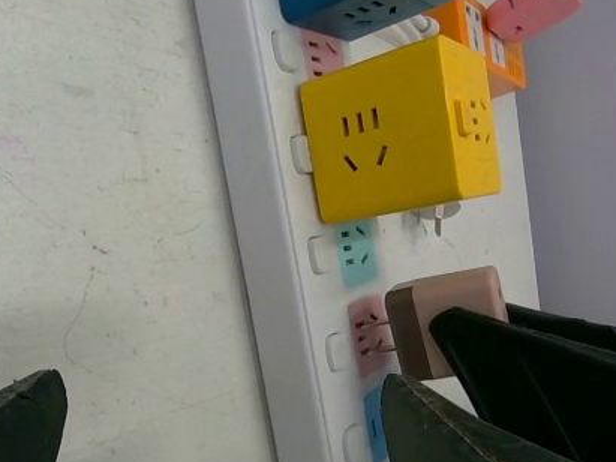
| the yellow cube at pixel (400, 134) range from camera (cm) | 22 |
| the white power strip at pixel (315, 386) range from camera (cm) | 24 |
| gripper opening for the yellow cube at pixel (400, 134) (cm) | 7 |
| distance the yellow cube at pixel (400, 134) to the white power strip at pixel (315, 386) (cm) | 10 |
